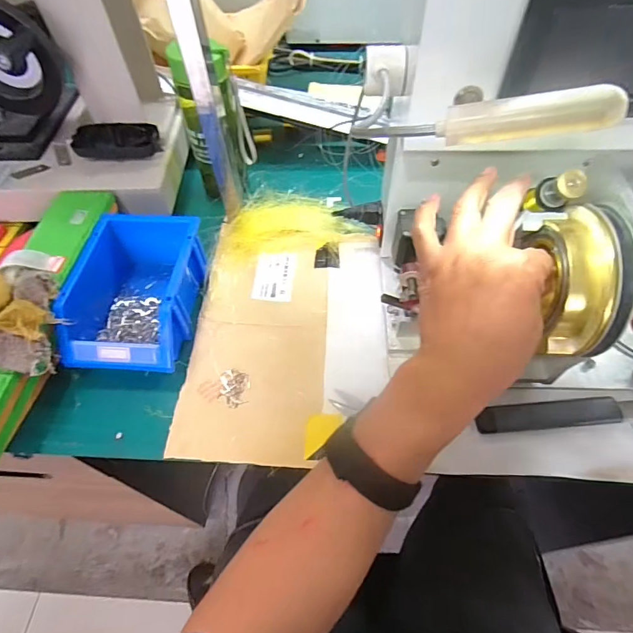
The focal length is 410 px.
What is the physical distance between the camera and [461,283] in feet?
0.91

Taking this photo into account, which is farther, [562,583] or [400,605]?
[562,583]

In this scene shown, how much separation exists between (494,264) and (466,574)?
1.426 feet

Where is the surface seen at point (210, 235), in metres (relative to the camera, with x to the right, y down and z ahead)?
(-0.140, -0.106, 0.540)

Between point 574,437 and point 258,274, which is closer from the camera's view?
point 574,437

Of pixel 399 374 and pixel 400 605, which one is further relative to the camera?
pixel 400 605

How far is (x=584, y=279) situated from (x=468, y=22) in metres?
0.20

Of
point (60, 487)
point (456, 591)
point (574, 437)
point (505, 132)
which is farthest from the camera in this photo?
point (60, 487)

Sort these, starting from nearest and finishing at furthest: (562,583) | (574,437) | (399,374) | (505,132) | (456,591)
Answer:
(505,132) → (399,374) → (574,437) → (456,591) → (562,583)

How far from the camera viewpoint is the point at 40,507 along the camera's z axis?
107.3cm

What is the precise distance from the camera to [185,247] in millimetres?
460

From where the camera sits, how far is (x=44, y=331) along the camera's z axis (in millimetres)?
406

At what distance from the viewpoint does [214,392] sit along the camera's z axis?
17.16 inches

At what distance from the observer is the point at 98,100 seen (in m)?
0.54

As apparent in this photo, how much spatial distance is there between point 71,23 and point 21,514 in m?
1.15

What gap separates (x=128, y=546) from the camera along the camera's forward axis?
39.47 inches

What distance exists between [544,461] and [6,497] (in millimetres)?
1298

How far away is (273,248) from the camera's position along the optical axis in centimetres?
55.0

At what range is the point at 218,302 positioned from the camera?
1.632ft

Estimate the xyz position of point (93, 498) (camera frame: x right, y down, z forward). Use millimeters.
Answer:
(-594, 485, 1094)

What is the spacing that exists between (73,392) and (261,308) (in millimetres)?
224

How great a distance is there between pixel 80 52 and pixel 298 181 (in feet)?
1.01

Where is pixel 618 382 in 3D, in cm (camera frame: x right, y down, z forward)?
(31.1, 6.8, 42.2)
